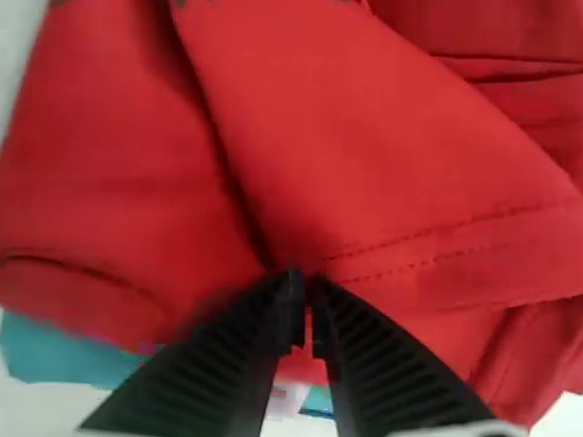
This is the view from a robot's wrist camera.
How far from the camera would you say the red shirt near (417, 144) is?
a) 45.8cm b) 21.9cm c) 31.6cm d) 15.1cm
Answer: d
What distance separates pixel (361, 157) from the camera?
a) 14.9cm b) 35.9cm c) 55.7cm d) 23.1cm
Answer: a
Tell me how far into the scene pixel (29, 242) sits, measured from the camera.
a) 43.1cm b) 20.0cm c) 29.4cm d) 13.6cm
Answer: d
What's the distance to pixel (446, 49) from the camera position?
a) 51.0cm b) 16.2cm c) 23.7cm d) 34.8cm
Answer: b
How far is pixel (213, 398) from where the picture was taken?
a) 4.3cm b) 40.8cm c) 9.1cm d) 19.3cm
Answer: c
